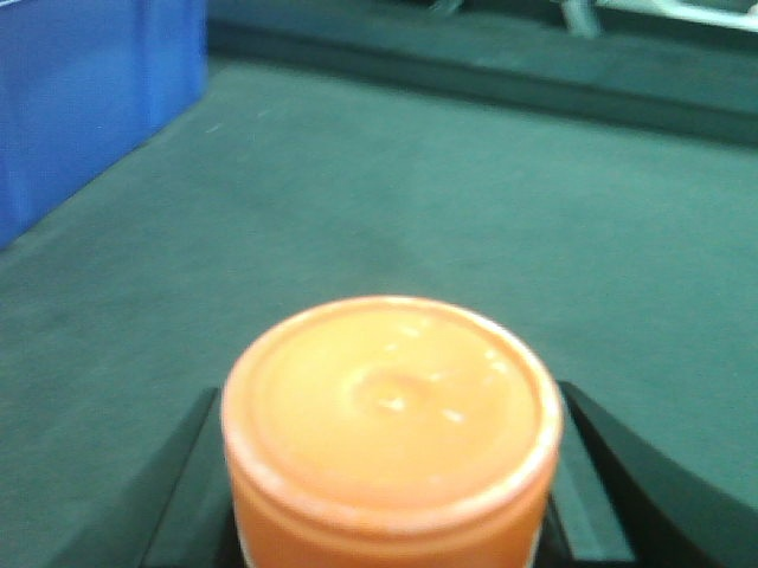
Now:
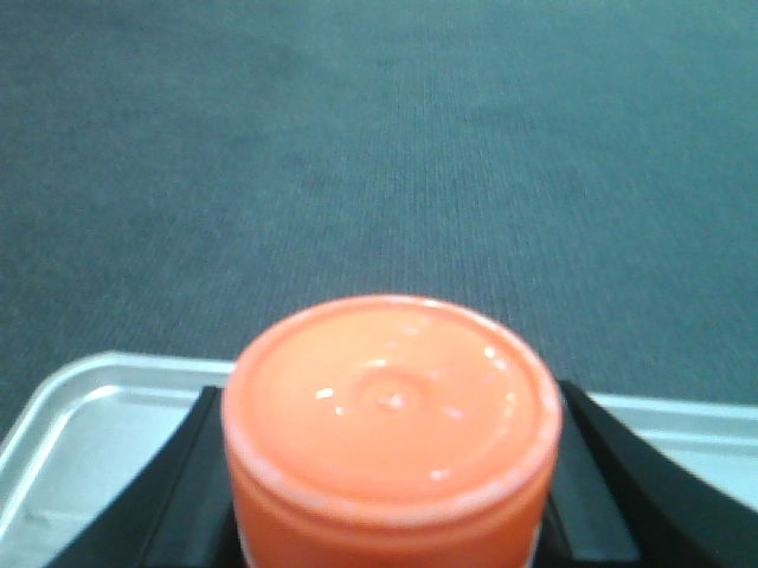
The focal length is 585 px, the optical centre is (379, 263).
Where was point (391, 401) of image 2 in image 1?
moved
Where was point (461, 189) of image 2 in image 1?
hidden
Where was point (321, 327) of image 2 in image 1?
moved
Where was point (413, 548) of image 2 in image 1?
moved
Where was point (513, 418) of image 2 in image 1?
moved
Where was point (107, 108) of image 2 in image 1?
[259, 304]
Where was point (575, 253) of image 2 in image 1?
hidden
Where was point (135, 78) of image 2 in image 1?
[278, 271]
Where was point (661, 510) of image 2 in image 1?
on the gripper
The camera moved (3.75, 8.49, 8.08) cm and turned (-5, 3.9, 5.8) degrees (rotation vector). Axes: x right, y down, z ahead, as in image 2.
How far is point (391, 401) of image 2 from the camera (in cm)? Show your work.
Match in image 1: it moved, so can't triangulate
Depth ≈ 7.9 cm
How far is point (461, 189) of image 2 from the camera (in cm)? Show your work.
Match in image 1: hidden, so can't triangulate
Depth ≈ 27.5 cm
